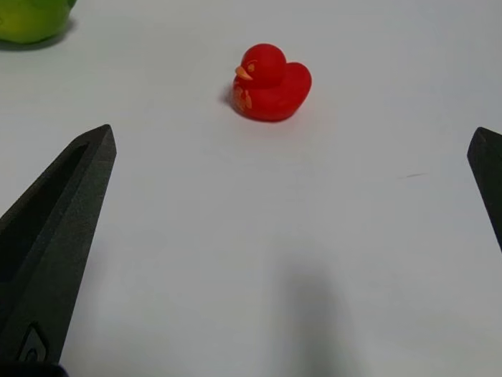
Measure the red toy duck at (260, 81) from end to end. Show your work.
Actual size ≈ 4.3 cm
Edge pixels: (238, 66), (298, 107)
Apparent size = √((298 − 238)² + (107 − 66)²) = 73 px
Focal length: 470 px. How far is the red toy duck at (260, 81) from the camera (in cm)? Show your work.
Depth = focal length × actual size / apparent size = 470 × 4.3 / 73 = 27.7 cm
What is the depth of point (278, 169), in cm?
26.0
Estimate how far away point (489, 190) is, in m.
0.118
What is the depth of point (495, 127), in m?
0.328
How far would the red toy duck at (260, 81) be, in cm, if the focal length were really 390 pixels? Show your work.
Depth = focal length × actual size / apparent size = 390 × 4.3 / 73 = 23.0 cm
